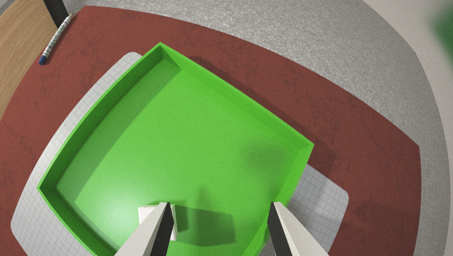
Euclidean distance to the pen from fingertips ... 12.0 in
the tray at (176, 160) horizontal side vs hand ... Left
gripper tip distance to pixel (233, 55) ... 6.9 in
